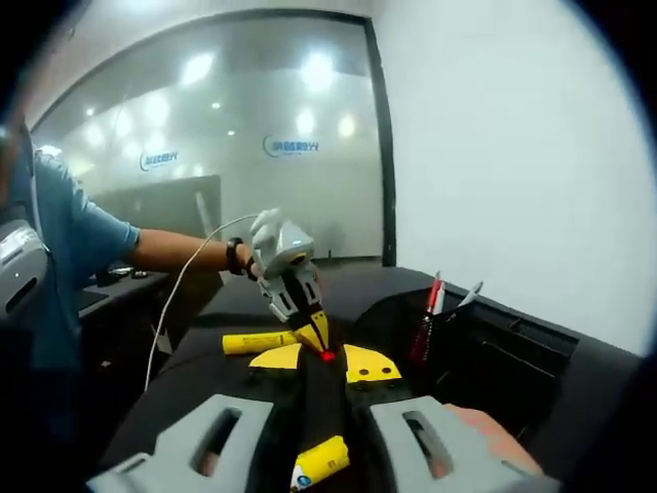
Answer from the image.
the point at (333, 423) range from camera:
15.8 cm
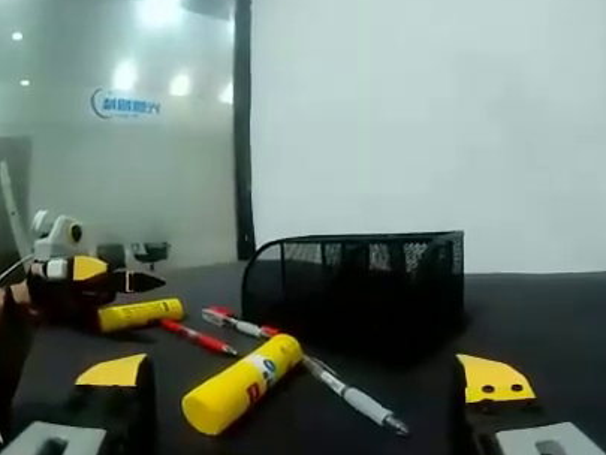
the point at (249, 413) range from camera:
17.3 cm
